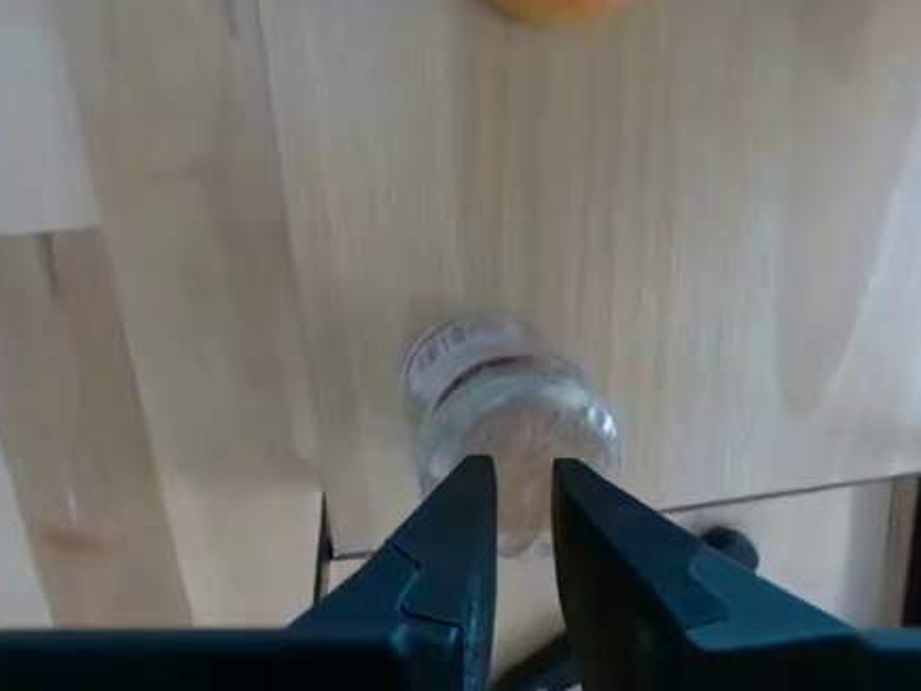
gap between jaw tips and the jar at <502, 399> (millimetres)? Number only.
25
